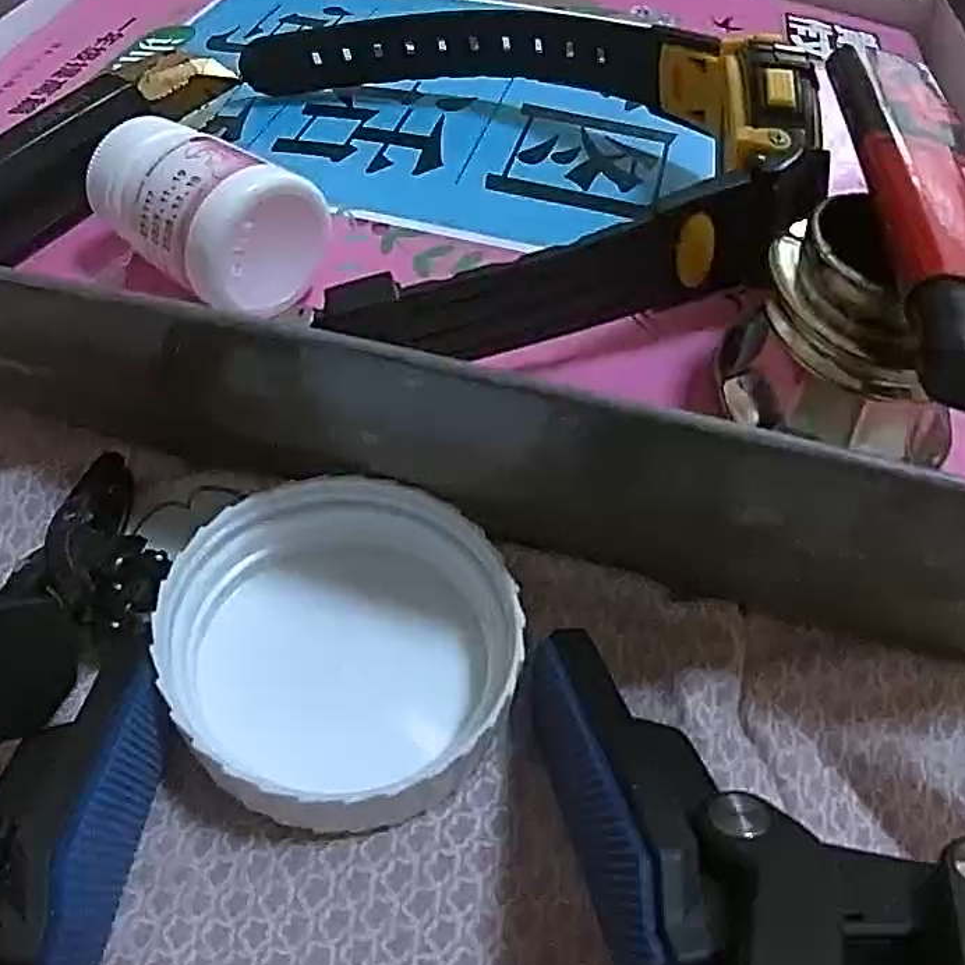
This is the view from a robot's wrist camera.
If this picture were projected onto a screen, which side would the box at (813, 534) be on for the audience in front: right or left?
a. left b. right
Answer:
b
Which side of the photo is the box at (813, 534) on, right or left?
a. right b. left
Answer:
a
